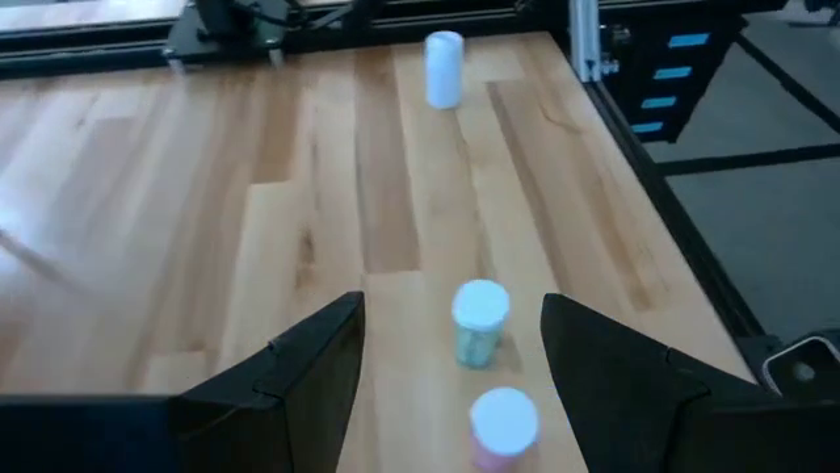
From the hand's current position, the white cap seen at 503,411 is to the right.
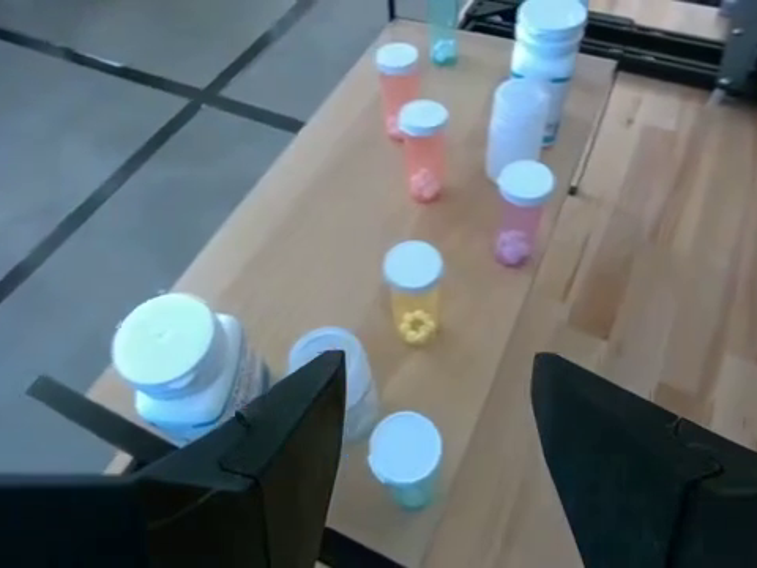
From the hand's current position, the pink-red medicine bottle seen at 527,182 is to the right.
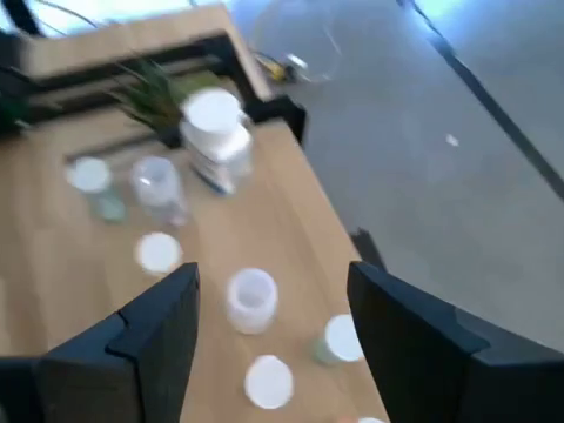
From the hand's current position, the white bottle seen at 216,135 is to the left.
